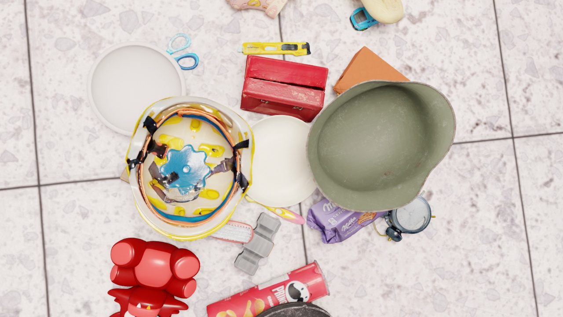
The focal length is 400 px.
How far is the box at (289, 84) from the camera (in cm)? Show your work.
Edge pixels: (243, 83), (324, 96)
Actual size ~ 15.9 cm
Size in the image = sqrt((324 - 243)**2 + (96 - 83)**2) = 82 px
Depth = focal length * actual size / size in the image = 400 * 15.9 / 82 = 77.6 cm
